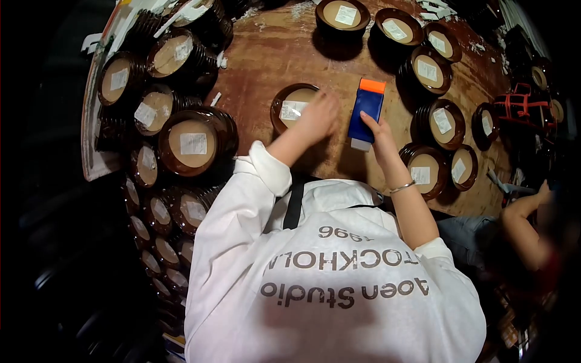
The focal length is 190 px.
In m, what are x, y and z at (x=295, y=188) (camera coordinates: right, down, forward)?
(-0.010, 0.014, 0.495)

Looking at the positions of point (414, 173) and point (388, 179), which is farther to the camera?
point (414, 173)

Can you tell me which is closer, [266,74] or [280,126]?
[280,126]

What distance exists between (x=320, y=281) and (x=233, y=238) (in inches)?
4.60

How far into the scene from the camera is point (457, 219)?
1.776 feet

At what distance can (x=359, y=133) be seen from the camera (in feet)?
1.178

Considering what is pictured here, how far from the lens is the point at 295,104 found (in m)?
0.436

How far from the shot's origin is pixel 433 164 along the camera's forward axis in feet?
1.415

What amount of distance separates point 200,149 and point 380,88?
42.6 centimetres

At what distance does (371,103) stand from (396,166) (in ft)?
0.469

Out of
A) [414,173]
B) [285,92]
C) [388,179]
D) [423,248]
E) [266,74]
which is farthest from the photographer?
[266,74]

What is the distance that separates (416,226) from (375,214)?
0.087 meters

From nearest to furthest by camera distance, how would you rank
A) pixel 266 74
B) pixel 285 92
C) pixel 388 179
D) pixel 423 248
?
pixel 423 248
pixel 388 179
pixel 285 92
pixel 266 74

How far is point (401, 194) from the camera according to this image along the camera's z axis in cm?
31.3

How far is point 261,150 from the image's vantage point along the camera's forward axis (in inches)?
10.87

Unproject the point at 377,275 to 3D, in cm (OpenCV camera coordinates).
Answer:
(8.8, 10.5, 18.0)

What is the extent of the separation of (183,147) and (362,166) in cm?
50.3

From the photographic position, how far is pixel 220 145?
0.380 meters

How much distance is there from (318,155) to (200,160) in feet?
1.117

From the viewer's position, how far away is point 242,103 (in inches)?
21.21

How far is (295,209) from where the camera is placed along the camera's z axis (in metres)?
0.416

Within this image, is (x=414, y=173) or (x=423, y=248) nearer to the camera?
(x=423, y=248)

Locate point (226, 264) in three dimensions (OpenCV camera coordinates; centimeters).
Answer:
(-8.9, 9.9, 19.9)
